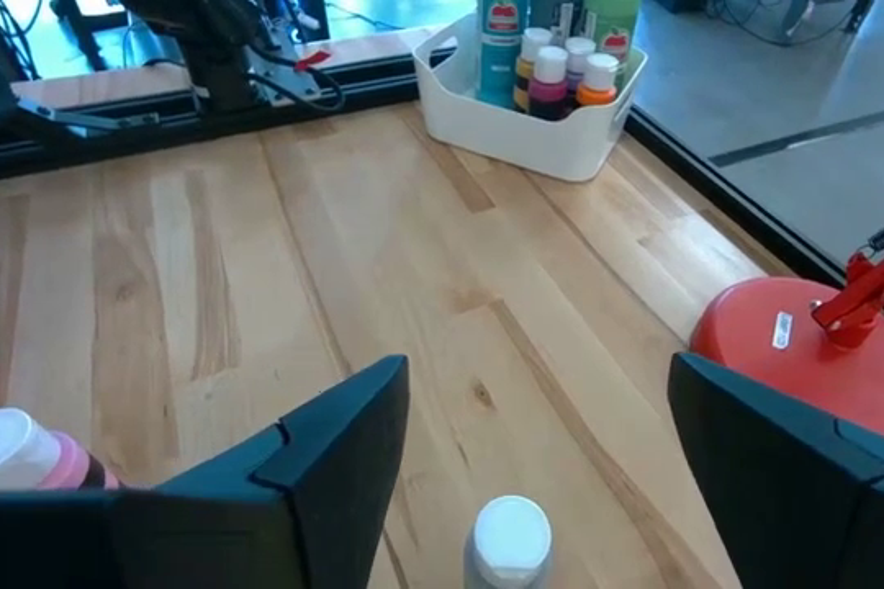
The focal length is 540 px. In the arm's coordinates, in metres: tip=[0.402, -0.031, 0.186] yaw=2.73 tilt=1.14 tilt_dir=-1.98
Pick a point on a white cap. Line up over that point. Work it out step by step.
White cap: at (513, 529)
Going straight down, the gripper lands at: (534, 549)
Error right in the image ~ -0.007 m
Error up in the image ~ 0.007 m
Image right, in the arm's axes = (cos(yaw), sin(yaw)) = (cos(2.73), sin(2.73)) = (-0.916, 0.400)
Image up, in the arm's axes = (-sin(yaw), cos(yaw)) = (-0.400, -0.916)
Move = error right * image right + error up * image up = -0.007 * (-0.916, 0.400) + 0.007 * (-0.400, -0.916) = (0.004, -0.009) m
Target = tip + move = (0.402, -0.031) + (0.004, -0.009) = (0.406, -0.040) m
Distance to move = sqrt(0.004**2 + (-0.009)**2) = 0.010 m
Lined up to begin with (within 0.02 m)? 0.010 < 0.02, so yes
